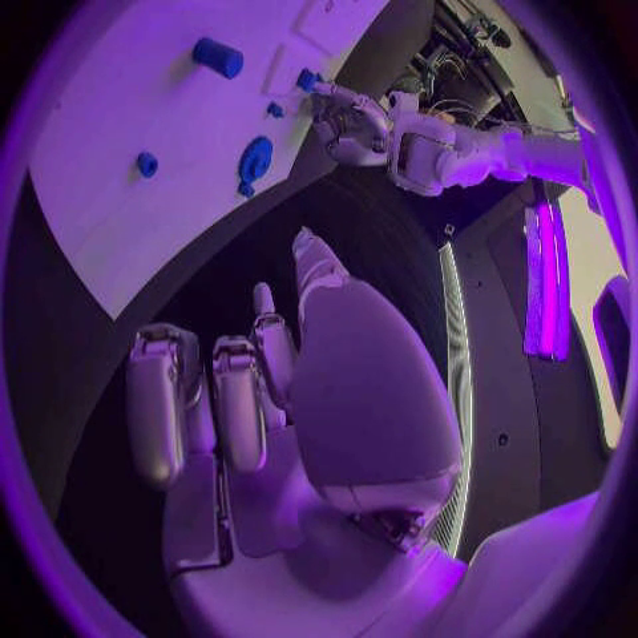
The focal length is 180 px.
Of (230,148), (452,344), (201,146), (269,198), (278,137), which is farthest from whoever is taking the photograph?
(452,344)

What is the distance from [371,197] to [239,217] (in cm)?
164.1

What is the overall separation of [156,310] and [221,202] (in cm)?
17.3

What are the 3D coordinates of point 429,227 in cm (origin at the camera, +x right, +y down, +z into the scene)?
(185.4, -116.7, 238.8)

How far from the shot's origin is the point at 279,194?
1.405 ft

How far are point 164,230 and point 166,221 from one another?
1.1cm

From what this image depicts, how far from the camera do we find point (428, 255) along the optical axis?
199.6 cm

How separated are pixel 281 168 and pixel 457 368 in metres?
1.829

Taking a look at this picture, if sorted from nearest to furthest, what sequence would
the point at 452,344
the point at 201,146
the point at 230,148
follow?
the point at 201,146 < the point at 230,148 < the point at 452,344

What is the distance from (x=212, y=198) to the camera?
0.653ft

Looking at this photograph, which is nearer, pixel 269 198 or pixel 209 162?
pixel 209 162

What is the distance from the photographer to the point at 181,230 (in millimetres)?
182

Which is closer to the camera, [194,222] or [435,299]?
[194,222]

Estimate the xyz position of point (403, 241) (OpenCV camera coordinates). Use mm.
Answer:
(913, -637, 1643)

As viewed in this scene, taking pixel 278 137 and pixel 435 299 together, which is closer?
pixel 278 137

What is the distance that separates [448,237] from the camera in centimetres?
231.1

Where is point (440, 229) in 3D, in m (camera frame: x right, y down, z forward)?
(2.016, -1.145, 2.312)

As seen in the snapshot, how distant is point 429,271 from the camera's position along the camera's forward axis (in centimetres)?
182.5

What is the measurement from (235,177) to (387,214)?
1804 millimetres

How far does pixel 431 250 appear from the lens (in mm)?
2167

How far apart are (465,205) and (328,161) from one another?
2.662m

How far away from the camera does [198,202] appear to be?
18.1 centimetres

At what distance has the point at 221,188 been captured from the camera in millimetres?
202
